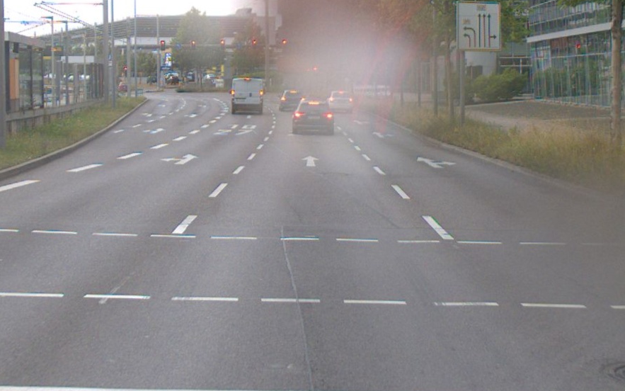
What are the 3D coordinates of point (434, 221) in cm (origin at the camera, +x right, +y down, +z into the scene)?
(164, 32, 1545)

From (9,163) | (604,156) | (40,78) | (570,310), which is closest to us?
(570,310)

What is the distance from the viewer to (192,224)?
566 inches

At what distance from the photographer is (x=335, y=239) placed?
13.3 m

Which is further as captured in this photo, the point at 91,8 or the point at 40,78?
the point at 91,8

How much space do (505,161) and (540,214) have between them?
11891 mm

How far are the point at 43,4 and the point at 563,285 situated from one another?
70.8 meters

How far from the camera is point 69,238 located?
12807mm

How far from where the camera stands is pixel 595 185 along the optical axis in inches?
796

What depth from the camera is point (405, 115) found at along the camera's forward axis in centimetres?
6170

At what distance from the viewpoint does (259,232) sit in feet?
45.3

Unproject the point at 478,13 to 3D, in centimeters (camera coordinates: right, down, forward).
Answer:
(618, -645, 4235)

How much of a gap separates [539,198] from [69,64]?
142ft

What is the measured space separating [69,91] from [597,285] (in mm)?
51277

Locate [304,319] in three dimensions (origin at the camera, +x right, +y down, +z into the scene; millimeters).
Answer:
(-59, 854, 8417)

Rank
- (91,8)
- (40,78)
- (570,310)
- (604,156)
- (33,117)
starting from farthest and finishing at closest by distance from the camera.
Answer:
1. (91,8)
2. (40,78)
3. (33,117)
4. (604,156)
5. (570,310)

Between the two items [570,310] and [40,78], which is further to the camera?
[40,78]

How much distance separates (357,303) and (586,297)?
2.05m

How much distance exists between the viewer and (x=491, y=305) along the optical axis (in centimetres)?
919

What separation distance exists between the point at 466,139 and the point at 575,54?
108 feet

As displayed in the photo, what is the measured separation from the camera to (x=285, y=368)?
7.01m

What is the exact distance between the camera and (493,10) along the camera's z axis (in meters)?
42.6

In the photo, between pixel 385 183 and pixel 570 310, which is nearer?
pixel 570 310
